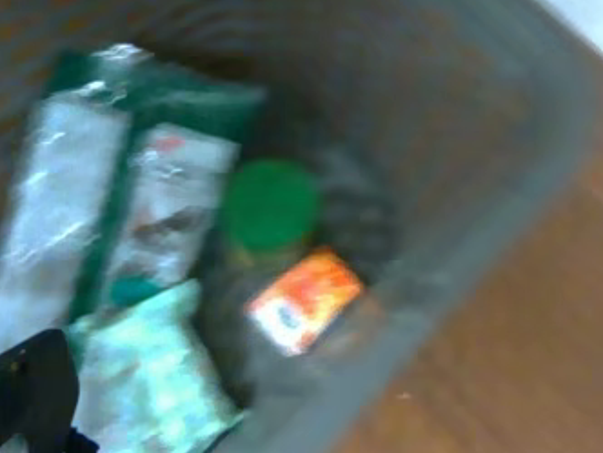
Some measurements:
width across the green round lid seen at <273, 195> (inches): 3
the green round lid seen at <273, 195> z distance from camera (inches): 17
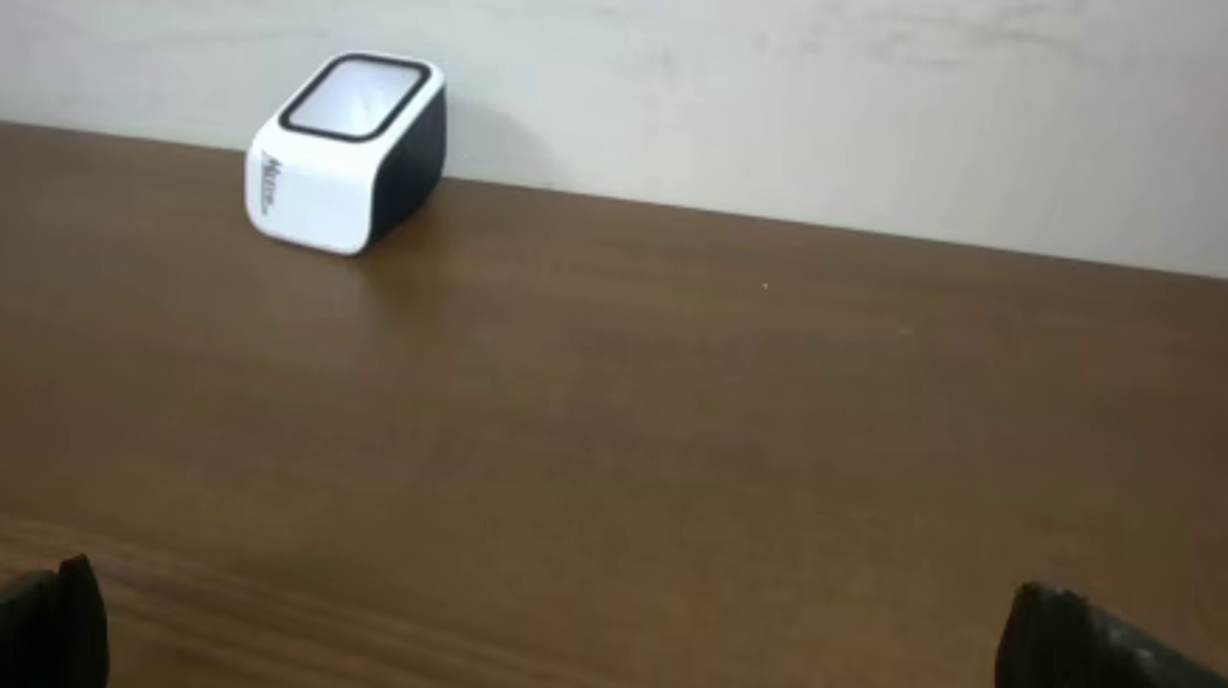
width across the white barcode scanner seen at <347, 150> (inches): 5
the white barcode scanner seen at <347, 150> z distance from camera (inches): 21
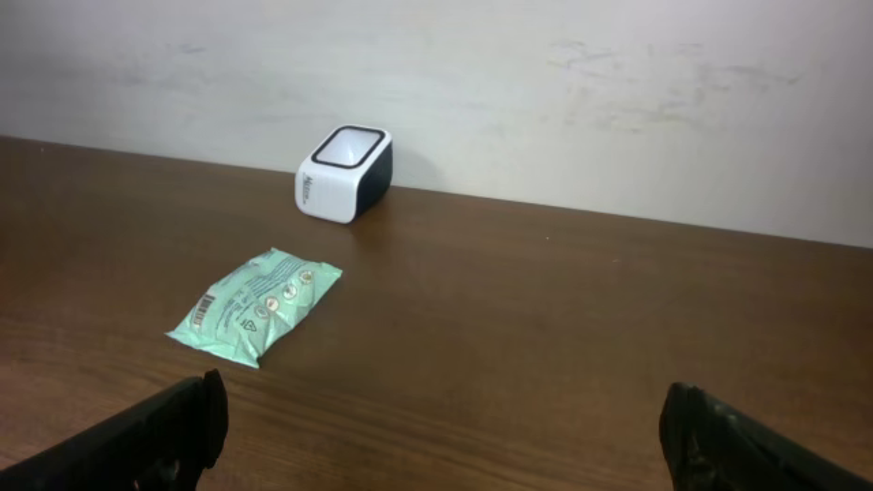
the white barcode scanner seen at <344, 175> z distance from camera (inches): 21
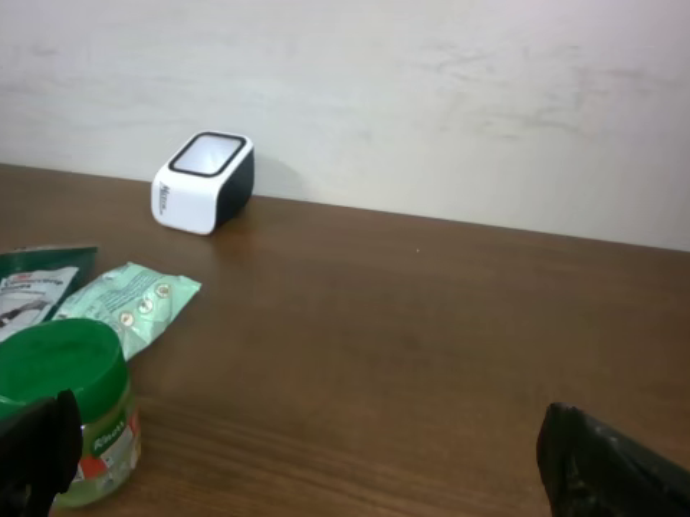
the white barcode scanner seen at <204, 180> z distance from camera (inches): 21
